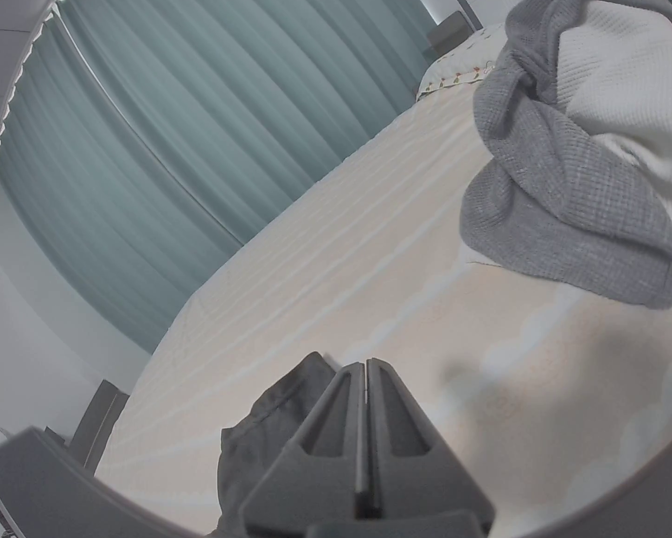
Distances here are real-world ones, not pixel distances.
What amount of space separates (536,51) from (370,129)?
124.9 centimetres

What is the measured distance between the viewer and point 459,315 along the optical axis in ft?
0.477

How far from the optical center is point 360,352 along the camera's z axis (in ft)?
0.611

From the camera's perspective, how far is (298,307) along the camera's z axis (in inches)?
12.10

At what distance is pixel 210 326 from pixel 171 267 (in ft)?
4.177

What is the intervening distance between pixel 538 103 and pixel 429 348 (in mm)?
175

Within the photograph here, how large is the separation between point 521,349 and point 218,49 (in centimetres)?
157.7

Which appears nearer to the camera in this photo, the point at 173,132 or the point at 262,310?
the point at 262,310

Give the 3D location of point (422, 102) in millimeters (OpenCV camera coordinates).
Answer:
(310, -602, 714)

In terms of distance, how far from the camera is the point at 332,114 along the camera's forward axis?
43.95 inches

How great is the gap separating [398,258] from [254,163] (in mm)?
1241

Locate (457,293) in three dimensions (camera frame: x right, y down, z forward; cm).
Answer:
(8.6, 1.9, 15.8)

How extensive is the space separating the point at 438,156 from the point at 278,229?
58.8 cm

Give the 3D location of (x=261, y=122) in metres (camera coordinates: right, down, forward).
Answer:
(-0.411, -0.759, 1.110)

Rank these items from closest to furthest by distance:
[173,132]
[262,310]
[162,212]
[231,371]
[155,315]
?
[231,371] < [262,310] < [173,132] < [162,212] < [155,315]

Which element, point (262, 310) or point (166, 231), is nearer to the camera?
point (262, 310)

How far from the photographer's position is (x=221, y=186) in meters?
1.264

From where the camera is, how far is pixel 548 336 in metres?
0.096

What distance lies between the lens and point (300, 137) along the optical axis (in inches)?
45.89

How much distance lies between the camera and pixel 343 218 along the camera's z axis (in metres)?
0.426

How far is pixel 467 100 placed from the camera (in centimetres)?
42.0

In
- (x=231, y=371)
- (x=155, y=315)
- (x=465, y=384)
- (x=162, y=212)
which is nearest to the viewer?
(x=465, y=384)

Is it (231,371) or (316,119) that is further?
(316,119)
